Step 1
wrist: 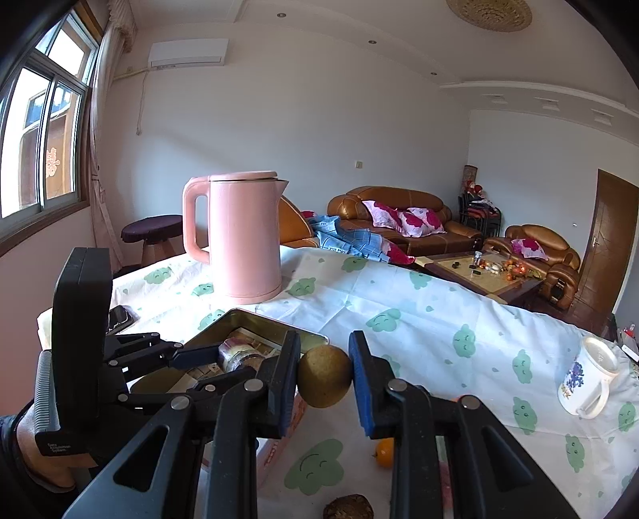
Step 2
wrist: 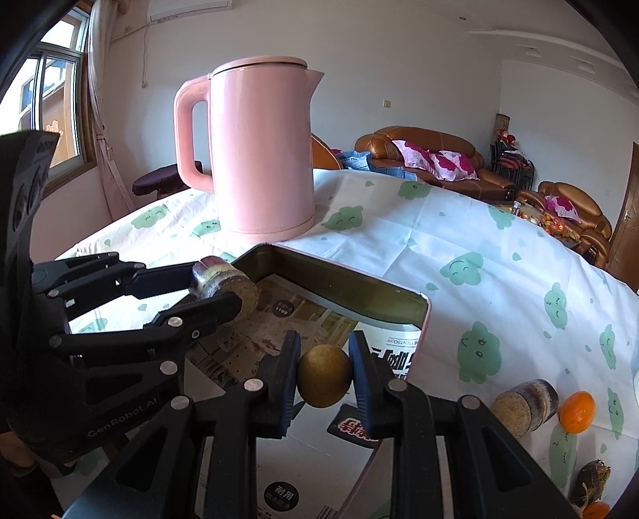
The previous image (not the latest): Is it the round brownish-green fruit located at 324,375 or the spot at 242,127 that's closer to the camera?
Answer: The round brownish-green fruit located at 324,375.
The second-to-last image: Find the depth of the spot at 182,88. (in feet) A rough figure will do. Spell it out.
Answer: Five feet.
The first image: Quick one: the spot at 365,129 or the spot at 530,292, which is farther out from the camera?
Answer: The spot at 365,129.
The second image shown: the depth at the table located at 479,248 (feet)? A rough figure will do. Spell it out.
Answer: One foot.
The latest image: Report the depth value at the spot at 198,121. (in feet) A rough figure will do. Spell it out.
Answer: Six feet.
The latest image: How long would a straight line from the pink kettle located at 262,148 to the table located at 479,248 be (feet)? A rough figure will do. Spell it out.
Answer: One foot.
